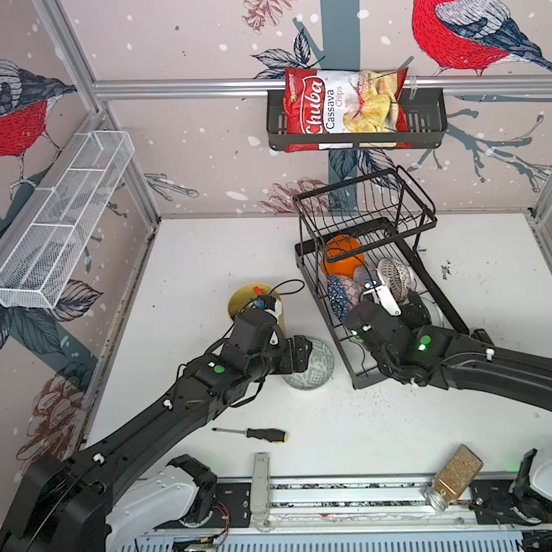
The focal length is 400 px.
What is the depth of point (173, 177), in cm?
117.7
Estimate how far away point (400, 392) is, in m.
0.89
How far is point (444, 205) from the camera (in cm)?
126.5
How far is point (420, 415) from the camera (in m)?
0.85
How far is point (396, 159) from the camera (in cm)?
114.8
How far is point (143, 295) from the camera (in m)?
1.07
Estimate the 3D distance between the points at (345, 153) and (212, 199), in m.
0.43
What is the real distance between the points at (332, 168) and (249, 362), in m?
0.68
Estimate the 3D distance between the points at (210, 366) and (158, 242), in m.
0.70
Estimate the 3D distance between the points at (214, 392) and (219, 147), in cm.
72.8
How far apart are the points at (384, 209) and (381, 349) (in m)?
0.45
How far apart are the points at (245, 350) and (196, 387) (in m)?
0.09
